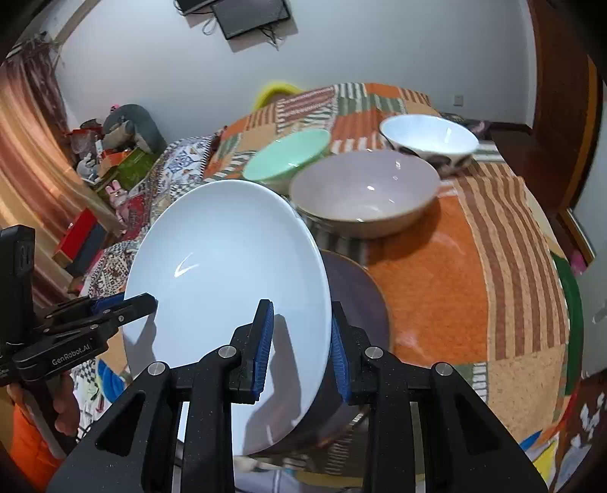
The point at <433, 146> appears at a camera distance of 29.2 cm.
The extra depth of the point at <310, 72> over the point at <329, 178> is 84.6 cm.
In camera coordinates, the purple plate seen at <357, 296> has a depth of 17.9 cm.
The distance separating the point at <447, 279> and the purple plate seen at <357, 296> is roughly 8.3 cm.
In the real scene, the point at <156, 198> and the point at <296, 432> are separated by 85.0 cm, point to point.
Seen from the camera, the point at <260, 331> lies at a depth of 9.3 cm.
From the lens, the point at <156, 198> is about 72.8 cm away.
